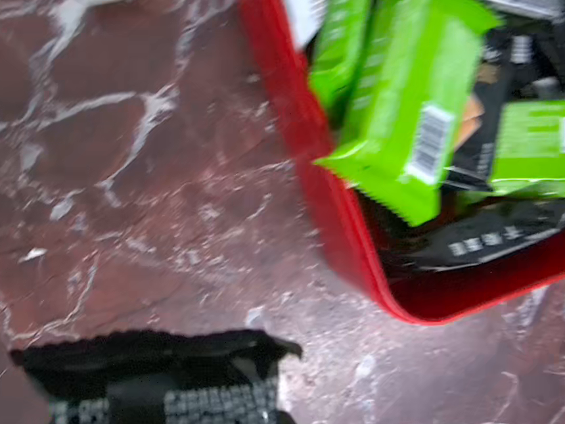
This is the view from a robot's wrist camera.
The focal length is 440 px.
How far away from the viewer does point (133, 43) sit? Report lengths in m. A rough figure will do. -> 0.22 m
Which of these two is further from the camera: point (33, 181), point (98, 382)? -> point (33, 181)
what is distance of point (287, 421) to the camera
Report lengths in m. A rough figure will do. -> 0.09 m
